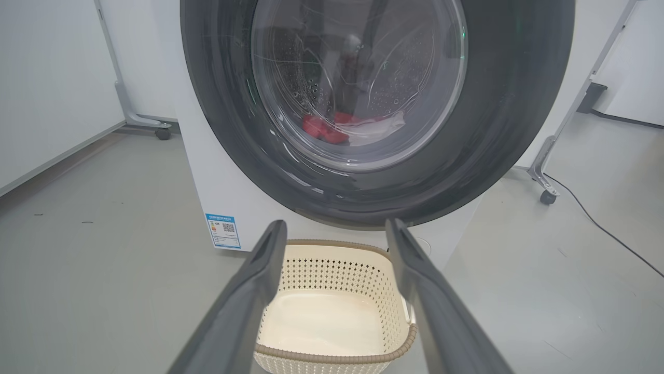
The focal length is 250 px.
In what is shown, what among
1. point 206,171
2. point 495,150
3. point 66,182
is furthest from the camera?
point 66,182

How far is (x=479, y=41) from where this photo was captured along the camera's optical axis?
31.5 cm

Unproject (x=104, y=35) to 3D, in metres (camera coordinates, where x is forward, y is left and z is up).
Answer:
(0.784, 0.749, 0.531)

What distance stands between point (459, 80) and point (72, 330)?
0.753 metres

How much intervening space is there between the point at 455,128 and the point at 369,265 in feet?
0.891

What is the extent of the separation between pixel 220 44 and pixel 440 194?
357 mm

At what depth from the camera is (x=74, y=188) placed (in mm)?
726

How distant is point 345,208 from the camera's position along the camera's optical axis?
390 mm

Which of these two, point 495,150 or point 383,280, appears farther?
point 383,280

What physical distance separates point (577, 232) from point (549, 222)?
78 mm

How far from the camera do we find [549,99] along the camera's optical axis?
0.909 ft

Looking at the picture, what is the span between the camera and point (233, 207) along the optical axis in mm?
486

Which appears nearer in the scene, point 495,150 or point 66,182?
point 495,150

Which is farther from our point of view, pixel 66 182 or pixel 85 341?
pixel 66 182

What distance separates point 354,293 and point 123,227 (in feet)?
1.953

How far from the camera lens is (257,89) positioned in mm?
369

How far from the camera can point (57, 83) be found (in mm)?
692

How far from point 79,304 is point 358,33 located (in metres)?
0.684

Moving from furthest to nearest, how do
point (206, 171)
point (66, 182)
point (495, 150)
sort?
point (66, 182) → point (206, 171) → point (495, 150)

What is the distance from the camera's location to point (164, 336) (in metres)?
0.433

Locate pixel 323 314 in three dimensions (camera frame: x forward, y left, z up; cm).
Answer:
(49.1, 1.9, -22.5)

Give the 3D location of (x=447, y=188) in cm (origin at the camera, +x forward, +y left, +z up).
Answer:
(36.1, -16.2, 1.3)

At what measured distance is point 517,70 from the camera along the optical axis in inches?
11.76
